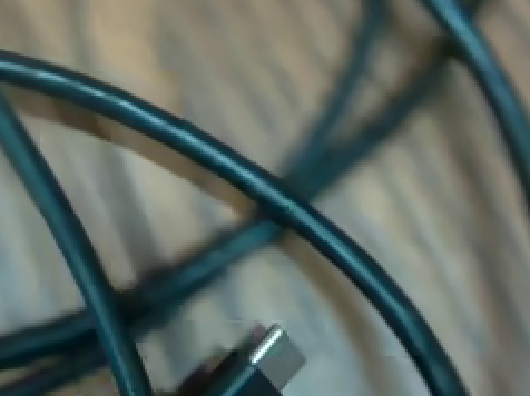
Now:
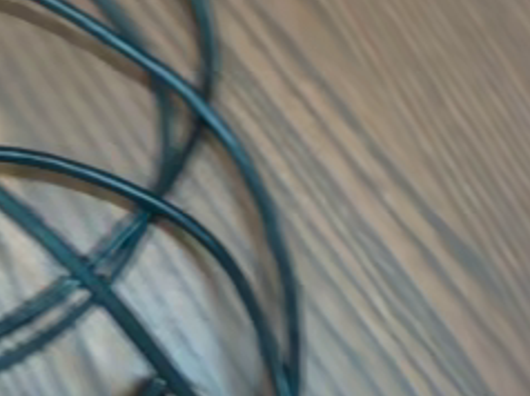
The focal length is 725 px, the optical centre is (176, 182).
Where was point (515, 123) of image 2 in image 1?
out of view
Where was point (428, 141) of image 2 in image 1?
out of view
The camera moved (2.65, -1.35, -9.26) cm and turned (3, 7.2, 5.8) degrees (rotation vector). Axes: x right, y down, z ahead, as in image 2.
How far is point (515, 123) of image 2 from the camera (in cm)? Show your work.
Same point in image 1: out of view, so can't triangulate
Estimated depth ~ 25.7 cm
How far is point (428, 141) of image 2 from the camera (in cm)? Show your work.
Same point in image 1: out of view, so can't triangulate
Estimated depth ~ 24.7 cm
